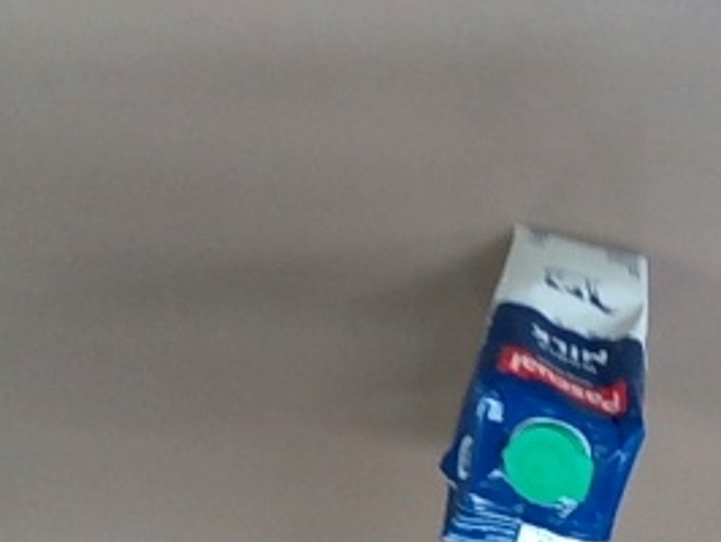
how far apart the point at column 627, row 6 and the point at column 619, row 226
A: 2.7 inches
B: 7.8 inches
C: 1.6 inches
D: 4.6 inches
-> D
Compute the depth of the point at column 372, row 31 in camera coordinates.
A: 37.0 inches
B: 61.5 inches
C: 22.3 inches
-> C
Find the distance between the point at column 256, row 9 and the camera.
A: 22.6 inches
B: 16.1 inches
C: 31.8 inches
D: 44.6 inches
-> A
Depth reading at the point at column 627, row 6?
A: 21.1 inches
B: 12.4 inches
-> A
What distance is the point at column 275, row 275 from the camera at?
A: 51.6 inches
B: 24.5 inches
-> B
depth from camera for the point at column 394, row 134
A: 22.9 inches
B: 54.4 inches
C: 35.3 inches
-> A
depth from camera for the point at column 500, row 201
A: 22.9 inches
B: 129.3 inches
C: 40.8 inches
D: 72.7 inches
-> A
